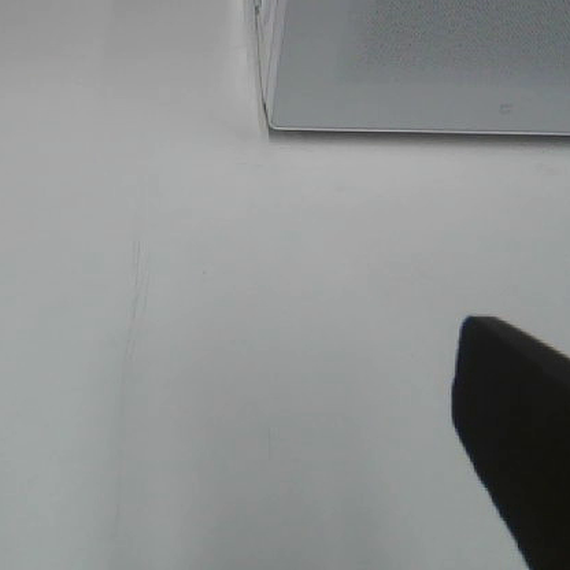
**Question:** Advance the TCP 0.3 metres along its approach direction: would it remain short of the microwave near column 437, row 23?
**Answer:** Yes.

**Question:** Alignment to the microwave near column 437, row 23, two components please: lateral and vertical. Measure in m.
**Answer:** 0.173 metres to the right; 0.027 metres up.

